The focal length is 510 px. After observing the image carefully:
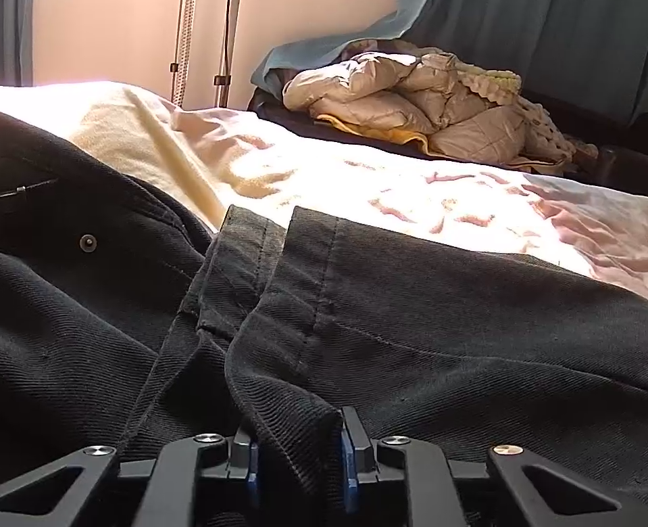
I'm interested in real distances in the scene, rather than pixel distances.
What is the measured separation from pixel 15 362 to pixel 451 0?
5.562 feet

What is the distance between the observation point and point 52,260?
0.716 feet

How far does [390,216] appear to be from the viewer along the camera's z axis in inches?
17.44

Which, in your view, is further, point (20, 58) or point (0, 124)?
point (20, 58)

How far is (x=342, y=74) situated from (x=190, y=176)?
89.6 cm

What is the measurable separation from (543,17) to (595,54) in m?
0.320

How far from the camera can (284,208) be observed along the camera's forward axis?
39.1 cm

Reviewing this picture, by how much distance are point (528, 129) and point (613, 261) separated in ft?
3.083

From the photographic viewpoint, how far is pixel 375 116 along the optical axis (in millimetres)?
1170

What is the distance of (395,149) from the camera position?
1.199 m

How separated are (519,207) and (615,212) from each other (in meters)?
0.204

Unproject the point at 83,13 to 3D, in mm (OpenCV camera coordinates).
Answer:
(-789, -854, 1411)

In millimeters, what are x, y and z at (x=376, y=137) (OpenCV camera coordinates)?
(130, -308, 1214)

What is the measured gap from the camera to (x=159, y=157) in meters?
0.386

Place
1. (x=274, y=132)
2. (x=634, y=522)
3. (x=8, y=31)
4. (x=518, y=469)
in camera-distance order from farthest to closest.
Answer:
(x=8, y=31)
(x=274, y=132)
(x=518, y=469)
(x=634, y=522)

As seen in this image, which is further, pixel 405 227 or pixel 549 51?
pixel 549 51

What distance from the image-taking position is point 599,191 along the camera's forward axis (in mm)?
664

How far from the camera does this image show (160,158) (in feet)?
1.263

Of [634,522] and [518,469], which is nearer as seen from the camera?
[634,522]

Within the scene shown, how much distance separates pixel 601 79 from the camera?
1711 millimetres

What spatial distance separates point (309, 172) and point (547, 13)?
1609 mm

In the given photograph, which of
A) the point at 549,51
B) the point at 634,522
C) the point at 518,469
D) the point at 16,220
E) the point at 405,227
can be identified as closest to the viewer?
the point at 634,522

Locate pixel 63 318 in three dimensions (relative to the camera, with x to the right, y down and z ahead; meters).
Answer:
(-0.093, 0.019, 0.164)
